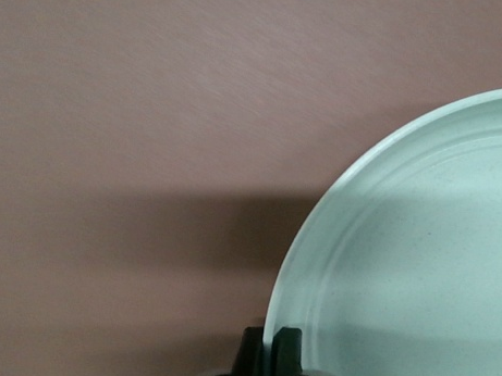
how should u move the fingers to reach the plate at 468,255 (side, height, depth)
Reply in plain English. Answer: Head 3.0 inches right, 1.5 inches up and 0.0 inches forward.
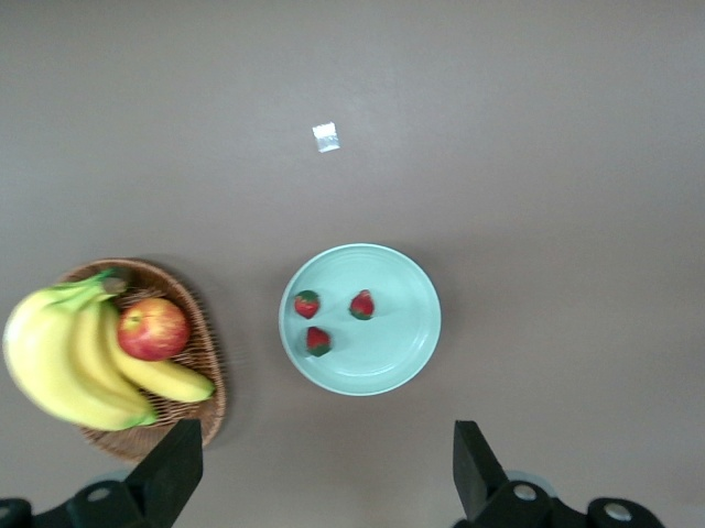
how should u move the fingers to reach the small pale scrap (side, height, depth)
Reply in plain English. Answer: Head 1.0 inches left, 7.4 inches up and 14.2 inches forward.
